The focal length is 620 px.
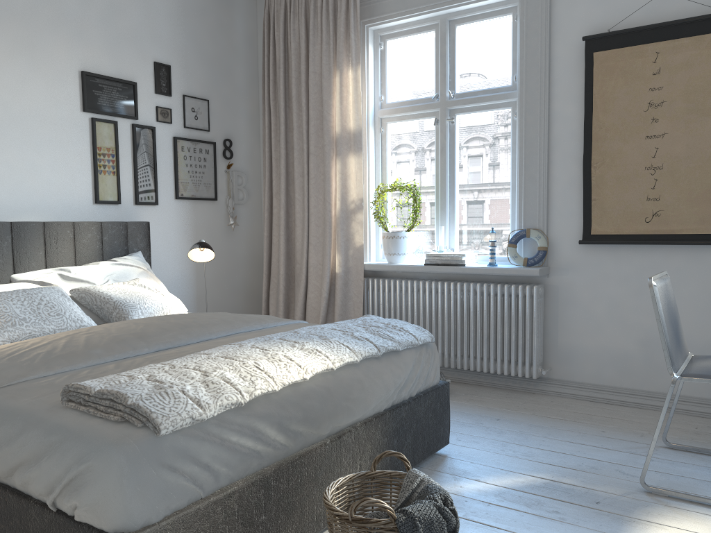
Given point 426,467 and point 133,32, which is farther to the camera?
point 133,32

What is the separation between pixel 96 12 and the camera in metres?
3.63

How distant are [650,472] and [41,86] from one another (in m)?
3.55

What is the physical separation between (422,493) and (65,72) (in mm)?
3117

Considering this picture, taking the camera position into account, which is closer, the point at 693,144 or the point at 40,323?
the point at 40,323

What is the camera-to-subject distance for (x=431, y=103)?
4.04 m

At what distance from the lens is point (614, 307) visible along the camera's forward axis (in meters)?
3.42

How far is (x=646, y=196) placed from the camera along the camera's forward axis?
3.26m

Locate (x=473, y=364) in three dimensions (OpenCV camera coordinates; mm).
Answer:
(727, 534, 3781)

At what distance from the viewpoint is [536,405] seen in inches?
134

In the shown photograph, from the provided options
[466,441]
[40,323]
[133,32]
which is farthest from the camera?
[133,32]

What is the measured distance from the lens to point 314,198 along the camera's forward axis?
166 inches

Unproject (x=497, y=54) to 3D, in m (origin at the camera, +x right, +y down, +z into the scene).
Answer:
(0.88, -1.38, 3.81)

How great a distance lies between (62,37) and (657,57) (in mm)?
3223

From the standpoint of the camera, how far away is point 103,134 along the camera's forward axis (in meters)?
3.68

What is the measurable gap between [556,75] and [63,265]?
116 inches

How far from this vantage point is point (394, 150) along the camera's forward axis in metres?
4.28

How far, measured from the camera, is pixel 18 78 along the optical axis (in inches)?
129

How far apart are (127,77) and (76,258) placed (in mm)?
1213

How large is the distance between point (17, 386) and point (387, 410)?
122cm

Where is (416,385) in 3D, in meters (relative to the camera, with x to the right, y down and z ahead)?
(0.24, 0.43, 2.46)

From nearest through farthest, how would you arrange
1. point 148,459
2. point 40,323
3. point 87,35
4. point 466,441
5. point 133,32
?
point 148,459 < point 40,323 < point 466,441 < point 87,35 < point 133,32
